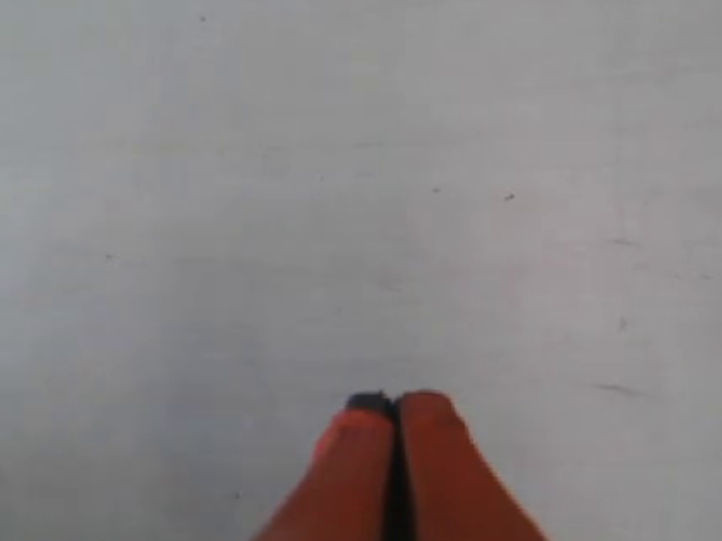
Q: how far between point [509, 70] and point [458, 397]
A: 1.0 centimeters B: 4.6 centimeters C: 9.7 centimeters D: 2.2 centimeters
A: C
Q: In this picture, how far from the camera is point [695, 128]?
A: 16.2 centimeters B: 11.2 centimeters C: 23.4 centimeters D: 34.0 centimeters
A: C
Q: I'd like the distance from the camera to point [101, 468].
A: 26.2 centimeters B: 12.0 centimeters C: 2.5 centimeters D: 5.5 centimeters
A: A
Q: Could you estimate how far point [458, 397] is from the camera?
A: 24.6 centimeters B: 48.1 centimeters
A: A
Q: For the log: distance between point [101, 468] and point [300, 125]?
A: 12.0 centimeters B: 5.5 centimeters
A: A
Q: depth of point [300, 125]
A: 54.6 centimeters B: 25.2 centimeters
A: B
